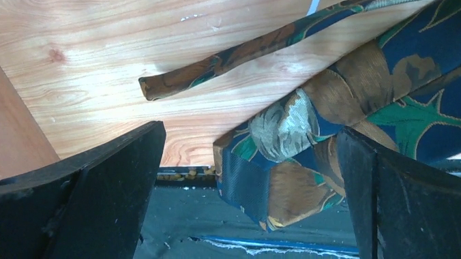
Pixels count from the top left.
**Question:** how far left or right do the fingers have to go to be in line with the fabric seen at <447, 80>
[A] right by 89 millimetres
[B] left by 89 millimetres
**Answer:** [A] right by 89 millimetres

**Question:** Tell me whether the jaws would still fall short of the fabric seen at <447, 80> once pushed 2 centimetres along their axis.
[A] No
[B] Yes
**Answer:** [A] No

